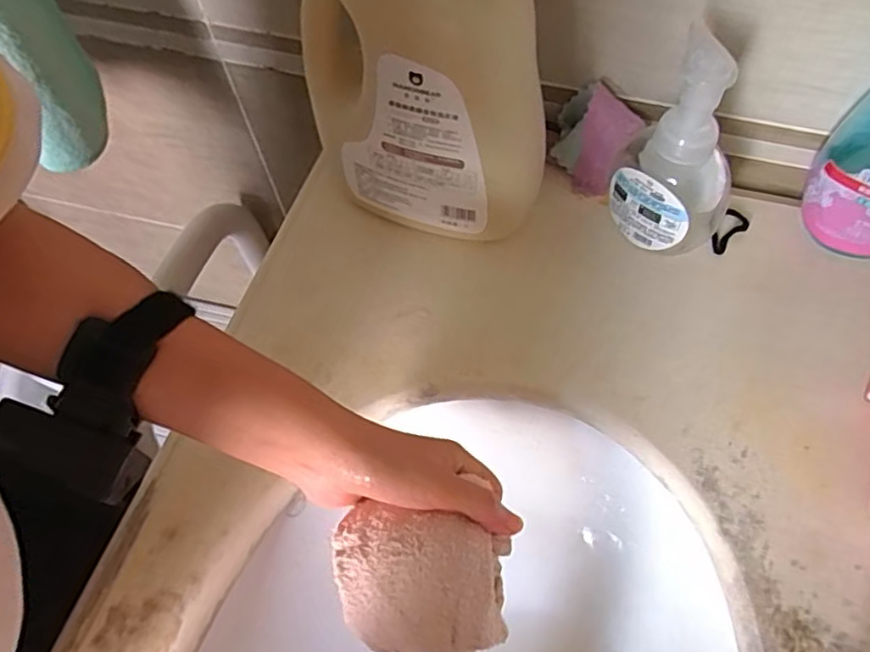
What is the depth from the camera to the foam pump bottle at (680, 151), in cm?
45.2
